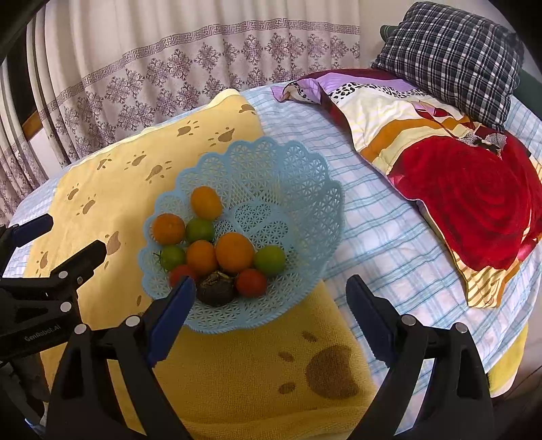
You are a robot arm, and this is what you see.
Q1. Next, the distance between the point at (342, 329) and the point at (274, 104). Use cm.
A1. The real-world distance between the point at (342, 329) and the point at (274, 104) is approximately 51.7 centimetres.

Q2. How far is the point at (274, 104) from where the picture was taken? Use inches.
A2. The point at (274, 104) lies at roughly 18.8 inches from the camera.

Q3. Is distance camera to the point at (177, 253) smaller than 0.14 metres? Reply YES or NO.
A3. NO.

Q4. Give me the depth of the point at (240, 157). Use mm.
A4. The point at (240, 157) lies at roughly 251 millimetres from the camera.

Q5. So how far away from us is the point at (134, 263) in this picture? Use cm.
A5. From the lens, the point at (134, 263) is about 22.7 centimetres away.

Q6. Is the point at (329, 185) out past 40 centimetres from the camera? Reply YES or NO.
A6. NO.

